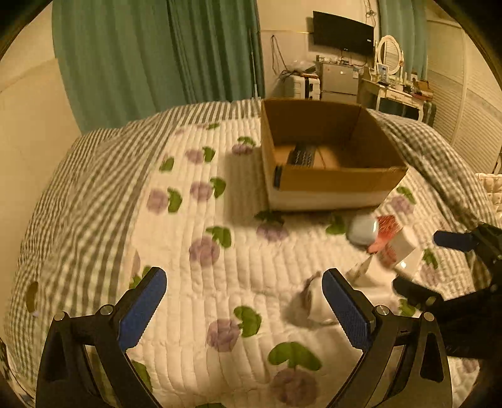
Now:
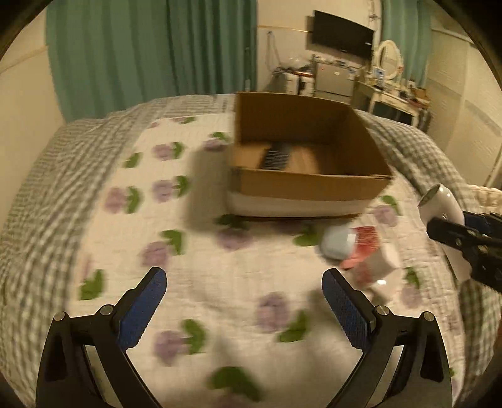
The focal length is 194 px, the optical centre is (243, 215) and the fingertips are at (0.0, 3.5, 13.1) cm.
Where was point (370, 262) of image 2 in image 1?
[392, 245]
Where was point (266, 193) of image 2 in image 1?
[301, 188]
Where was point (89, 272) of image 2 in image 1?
[140, 268]
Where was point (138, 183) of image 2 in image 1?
[177, 184]
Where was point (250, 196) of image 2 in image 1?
[286, 192]
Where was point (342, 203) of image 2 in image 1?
[365, 194]
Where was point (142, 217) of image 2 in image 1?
[185, 216]
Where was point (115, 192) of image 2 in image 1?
[154, 194]
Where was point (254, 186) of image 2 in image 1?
[290, 182]
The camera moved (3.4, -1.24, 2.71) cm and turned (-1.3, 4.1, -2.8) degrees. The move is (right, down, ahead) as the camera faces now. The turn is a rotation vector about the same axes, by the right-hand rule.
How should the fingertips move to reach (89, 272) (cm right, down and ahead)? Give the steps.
Same point in image 1: (140, 268)
Lens distortion: too large to triangulate
Depth by eye ≈ 16.0 cm
Right of the camera ≈ -17.4 cm
Down from the camera ≈ 6.5 cm
From the fingertips = (right, down, depth) - fingertips = (-17.4, 6.5, 16.0) - (0.0, 3.5, 13.1) = (-17.4, 3.0, 2.9) cm
Between the fingers? no
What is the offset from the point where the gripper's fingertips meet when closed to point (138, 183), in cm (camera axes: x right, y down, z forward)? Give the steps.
Same point in image 1: (177, 184)
Lens distortion: too large to triangulate
Depth by eye ≈ 27.5 cm
Right of the camera ≈ -16.8 cm
Down from the camera ≈ -5.1 cm
From the fingertips = (right, down, depth) - fingertips = (-16.8, -5.1, 27.5) - (0.0, 3.5, 13.1) = (-16.8, -8.6, 14.4) cm
Between the fingers? no
